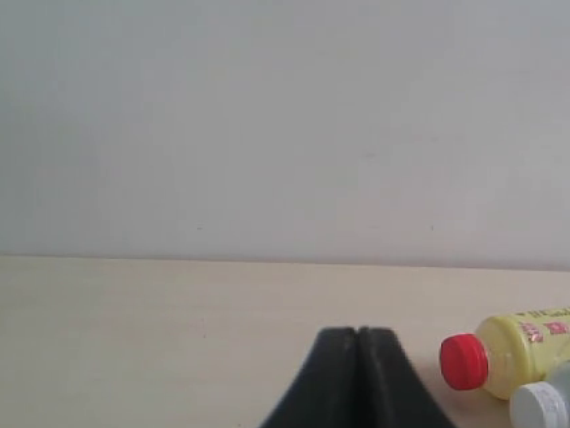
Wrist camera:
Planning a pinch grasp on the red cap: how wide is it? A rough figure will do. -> 0.04 m
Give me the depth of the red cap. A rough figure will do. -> 0.49 m
